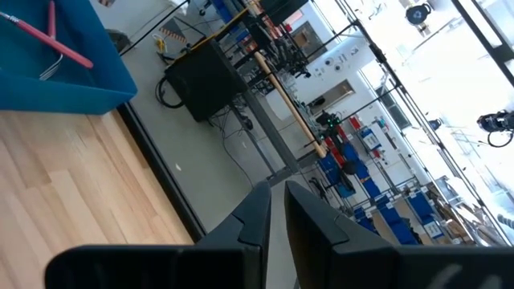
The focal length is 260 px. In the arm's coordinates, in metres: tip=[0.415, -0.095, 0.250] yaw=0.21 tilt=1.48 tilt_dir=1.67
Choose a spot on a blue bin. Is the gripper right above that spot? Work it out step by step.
Blue bin: pixel (83, 91)
Where the gripper would land: below the picture
Offset right in the picture ~ -0.125 m
Offset up in the picture ~ 0.234 m
Picture right, in the arm's axes = (cos(yaw), sin(yaw)) = (cos(0.21), sin(0.21)) = (0.978, 0.208)
Picture up, in the arm's axes = (-sin(yaw), cos(yaw)) = (-0.208, 0.978)
Move = offset right * picture right + offset up * picture up = -0.125 * (0.978, 0.208) + 0.234 * (-0.208, 0.978) = (-0.171, 0.203) m
New position = tip + move = (0.415, -0.095) + (-0.171, 0.203) = (0.244, 0.108) m
Distance to move = sqrt((-0.171)**2 + 0.203**2) = 0.265 m
Lined up (within 0.02 m)? 0.265 >= 0.02, so no
